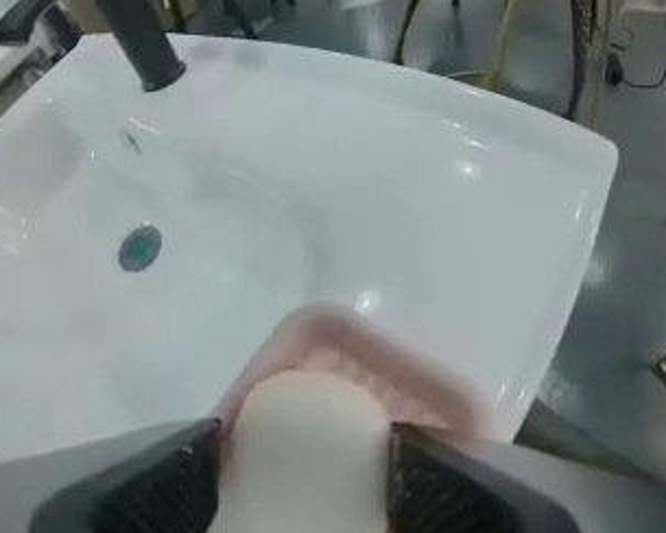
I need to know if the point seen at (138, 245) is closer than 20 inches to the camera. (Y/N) Y.
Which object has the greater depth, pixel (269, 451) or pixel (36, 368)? pixel (36, 368)
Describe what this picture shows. A gripper holds a smooth off-white object by a pink dish on the edge of a glossy white sink with a dark faucet.
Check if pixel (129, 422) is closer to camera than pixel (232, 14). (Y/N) Y.
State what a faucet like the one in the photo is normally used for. It is used to turn on and direct a flow of water into the sink.
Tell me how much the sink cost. Can't tell from the photo.
